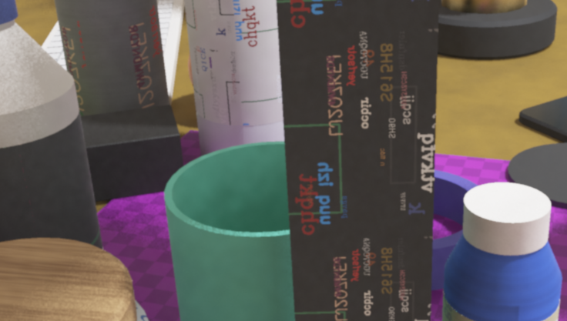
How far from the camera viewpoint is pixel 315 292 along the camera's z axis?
0.868 ft

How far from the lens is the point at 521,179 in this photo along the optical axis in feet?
1.668

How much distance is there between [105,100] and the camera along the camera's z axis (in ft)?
1.843

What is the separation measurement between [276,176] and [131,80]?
21.1 cm

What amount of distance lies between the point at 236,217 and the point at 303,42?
0.172 metres

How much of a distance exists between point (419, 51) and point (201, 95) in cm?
30.9

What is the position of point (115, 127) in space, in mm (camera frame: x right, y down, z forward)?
(-107, -21, 530)

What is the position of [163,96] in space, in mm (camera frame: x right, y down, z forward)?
(-84, -45, 586)

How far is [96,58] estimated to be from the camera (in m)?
0.549

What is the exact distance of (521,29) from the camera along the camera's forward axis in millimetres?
720

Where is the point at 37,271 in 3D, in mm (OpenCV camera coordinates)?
(-80, 36, 273)

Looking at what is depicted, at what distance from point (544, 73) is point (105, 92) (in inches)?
14.37

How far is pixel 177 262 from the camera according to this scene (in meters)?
0.334

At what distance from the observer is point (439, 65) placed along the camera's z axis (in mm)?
728

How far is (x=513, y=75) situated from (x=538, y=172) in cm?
19.9

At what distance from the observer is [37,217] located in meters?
0.391

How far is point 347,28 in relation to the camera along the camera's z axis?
227 mm
